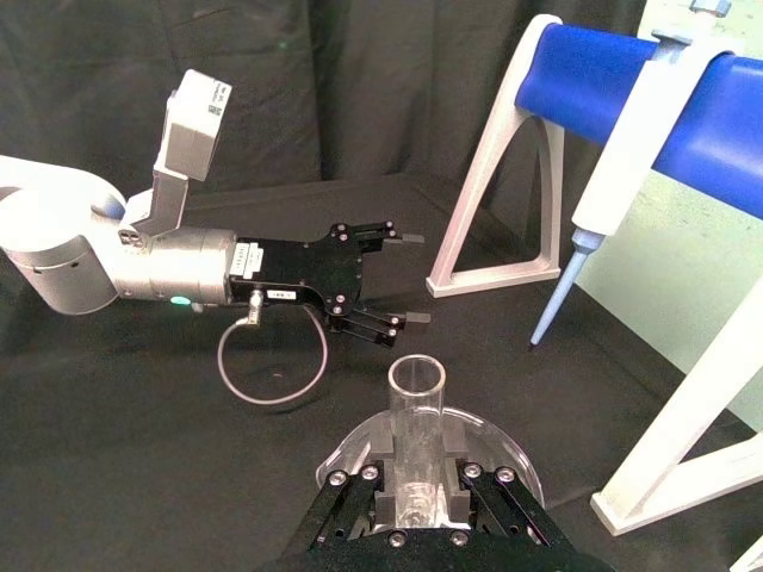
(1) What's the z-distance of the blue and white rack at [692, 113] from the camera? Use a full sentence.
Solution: From the viewpoint of this photo, the blue and white rack at [692, 113] is 0.273 meters away.
